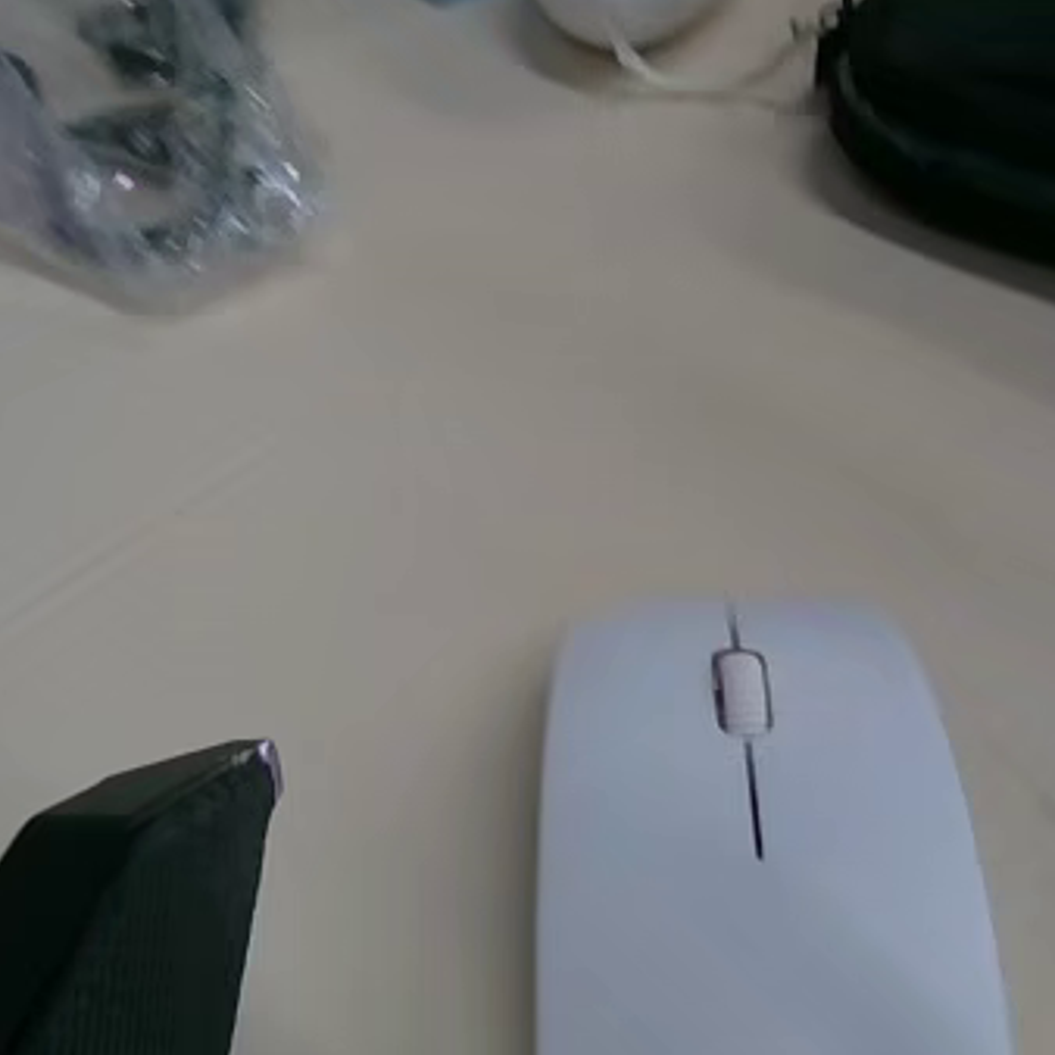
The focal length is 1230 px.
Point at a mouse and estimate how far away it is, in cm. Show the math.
Position in the image: (775, 978)
Edge pixels: (535, 997), (1006, 997)
Apparent size = 1006 − 535 = 471 px
Physical size ≈ 5.8 cm
Depth = focal length × physical size / apparent size = 1230 × 5.8 / 471 = 15.1 cm
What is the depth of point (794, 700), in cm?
18.1
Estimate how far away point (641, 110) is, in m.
0.335
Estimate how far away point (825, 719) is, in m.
0.178
